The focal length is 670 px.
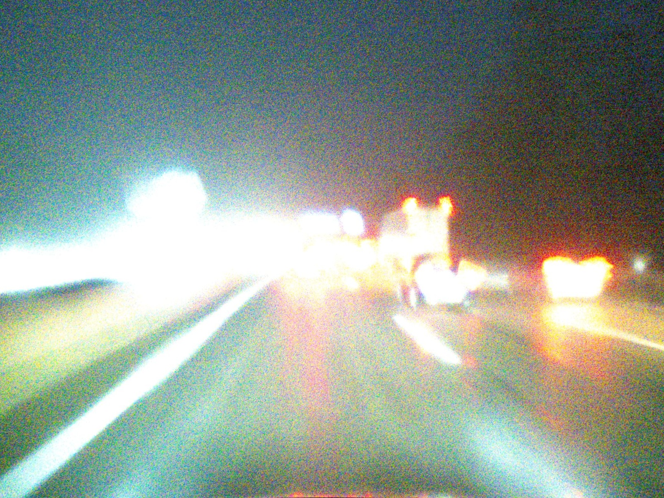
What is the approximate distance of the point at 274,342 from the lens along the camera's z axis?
10919 mm

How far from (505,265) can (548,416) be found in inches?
382

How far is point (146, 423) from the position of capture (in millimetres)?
5973

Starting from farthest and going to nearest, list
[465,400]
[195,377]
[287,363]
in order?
1. [287,363]
2. [195,377]
3. [465,400]

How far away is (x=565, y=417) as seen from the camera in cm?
633

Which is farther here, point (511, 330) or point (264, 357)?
point (511, 330)

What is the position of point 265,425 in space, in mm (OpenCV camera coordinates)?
(-598, 1505, 6002)

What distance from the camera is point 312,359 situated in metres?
9.36

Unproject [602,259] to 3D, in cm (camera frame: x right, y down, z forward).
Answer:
(745, 26, 1854)

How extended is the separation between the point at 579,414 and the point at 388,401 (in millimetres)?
1829

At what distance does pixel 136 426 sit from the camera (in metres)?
5.79

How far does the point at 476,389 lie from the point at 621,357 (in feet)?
11.4

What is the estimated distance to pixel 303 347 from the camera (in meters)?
10.4

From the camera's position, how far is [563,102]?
52.1m

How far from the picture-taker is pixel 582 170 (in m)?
51.3

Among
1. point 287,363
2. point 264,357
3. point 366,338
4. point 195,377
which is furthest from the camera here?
point 366,338

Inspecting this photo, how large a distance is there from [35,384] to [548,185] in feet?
161

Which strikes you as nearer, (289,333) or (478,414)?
(478,414)

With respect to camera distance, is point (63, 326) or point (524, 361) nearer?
point (63, 326)

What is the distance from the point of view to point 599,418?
6.25 metres

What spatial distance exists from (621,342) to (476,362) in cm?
330

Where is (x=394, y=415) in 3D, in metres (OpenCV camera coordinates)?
(0.58, 1.49, 6.30)

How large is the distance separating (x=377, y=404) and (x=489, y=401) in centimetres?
117
